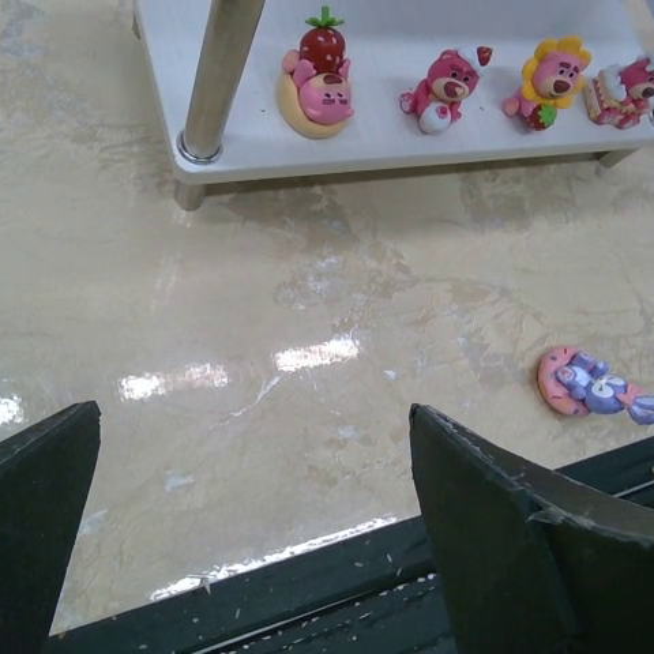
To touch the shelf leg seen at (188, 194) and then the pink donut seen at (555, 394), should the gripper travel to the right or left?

right

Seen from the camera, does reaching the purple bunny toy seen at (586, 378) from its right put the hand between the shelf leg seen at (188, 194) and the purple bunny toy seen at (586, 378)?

no

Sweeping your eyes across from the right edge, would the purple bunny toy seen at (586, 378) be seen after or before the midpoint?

before

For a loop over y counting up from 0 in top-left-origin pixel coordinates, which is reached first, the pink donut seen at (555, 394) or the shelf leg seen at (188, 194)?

the shelf leg

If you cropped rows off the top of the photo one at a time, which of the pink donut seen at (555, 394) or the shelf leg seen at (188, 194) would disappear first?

the shelf leg

